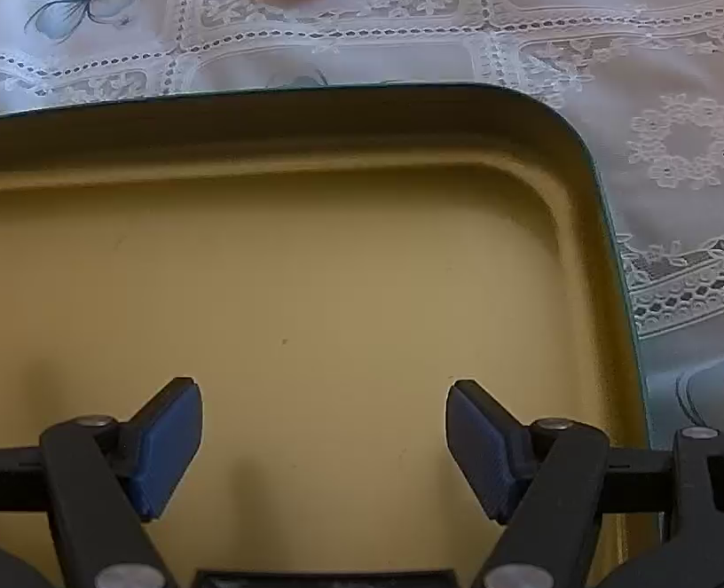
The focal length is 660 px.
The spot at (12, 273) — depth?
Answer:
Somewhere near 9.0 inches.
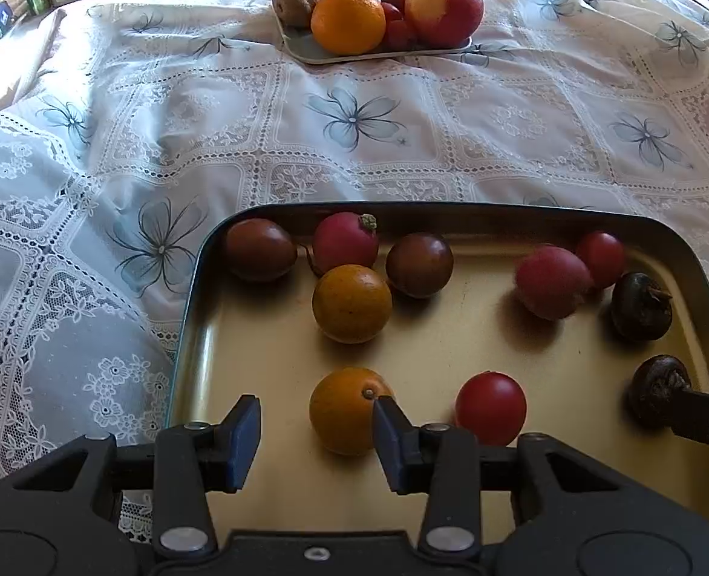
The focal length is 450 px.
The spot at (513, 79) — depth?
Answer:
Somewhere near 14.4 inches.
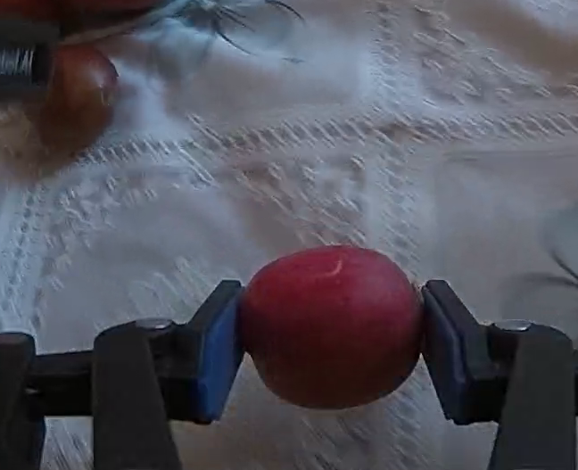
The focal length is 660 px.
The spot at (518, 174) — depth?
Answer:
Somewhere near 8.0 inches.
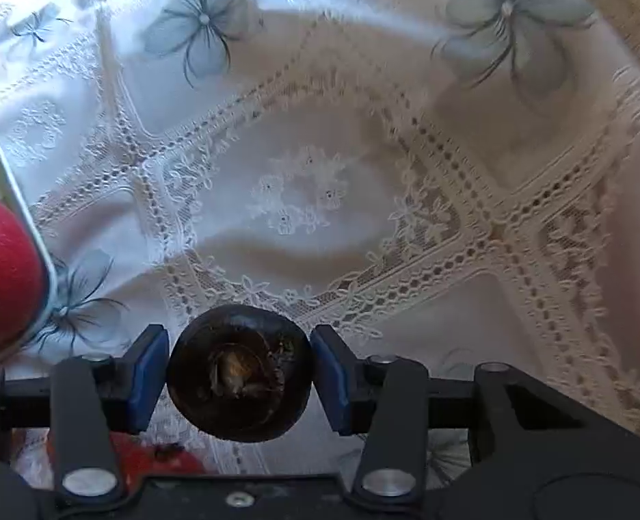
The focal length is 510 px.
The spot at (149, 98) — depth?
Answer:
Somewhere near 10.1 inches.
